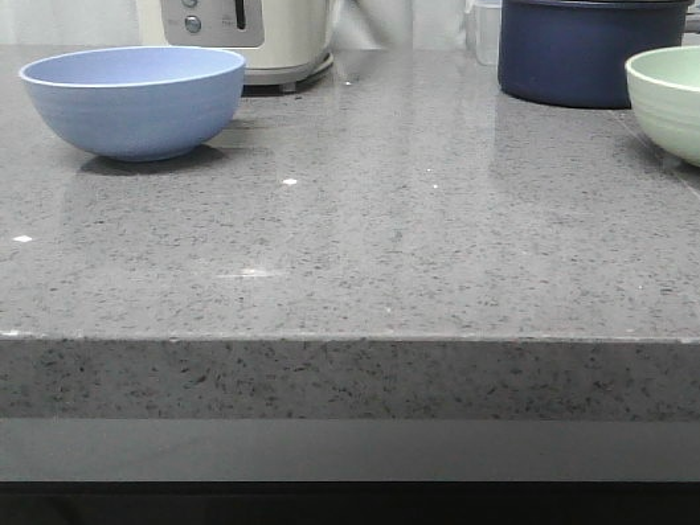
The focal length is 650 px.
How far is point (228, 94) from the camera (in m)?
0.410
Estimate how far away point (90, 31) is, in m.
0.826
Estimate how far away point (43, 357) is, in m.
0.246
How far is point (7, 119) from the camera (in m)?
0.877
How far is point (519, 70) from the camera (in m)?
0.563
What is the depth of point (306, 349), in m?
0.245
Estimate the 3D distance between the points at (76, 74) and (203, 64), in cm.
8.5
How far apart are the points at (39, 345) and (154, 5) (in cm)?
39.6
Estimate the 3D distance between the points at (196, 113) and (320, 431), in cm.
21.4
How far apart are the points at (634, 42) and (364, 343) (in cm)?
39.2
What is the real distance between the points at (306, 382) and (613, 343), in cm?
11.7
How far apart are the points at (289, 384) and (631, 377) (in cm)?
13.2
